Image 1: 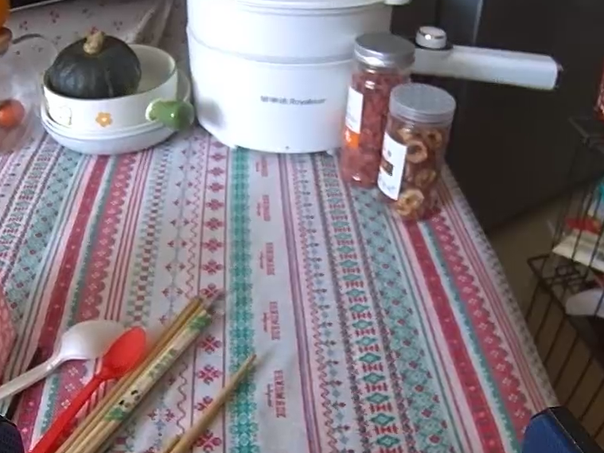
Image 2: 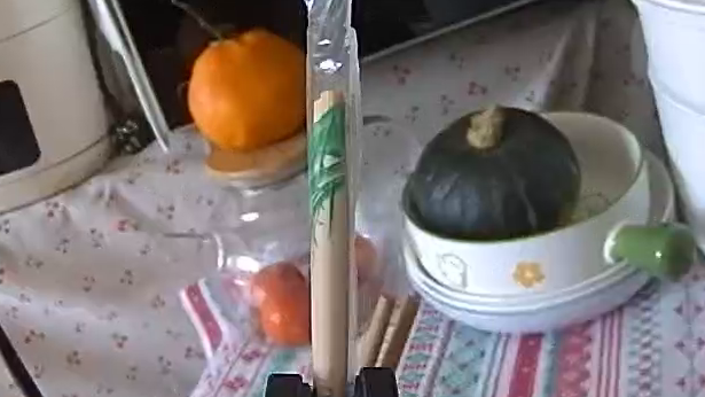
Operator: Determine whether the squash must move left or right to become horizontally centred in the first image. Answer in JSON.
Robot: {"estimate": "right"}
